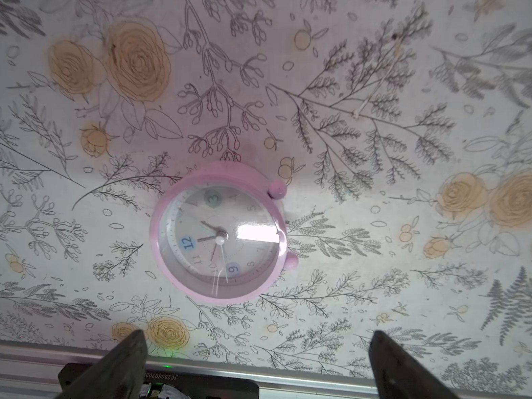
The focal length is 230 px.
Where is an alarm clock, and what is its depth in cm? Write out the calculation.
Location: (219, 240)
Edge pixels: (151, 244), (285, 223)
Apparent size = sqrt((285 - 151)^2 + (244 - 223)^2) = 136 px
Actual size: about 8.2 cm
Depth = focal length * actual size / apparent size = 230 * 8.2 / 136 = 13.9 cm
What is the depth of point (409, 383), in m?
0.069
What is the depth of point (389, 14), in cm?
12.3
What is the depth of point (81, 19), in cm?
12.9
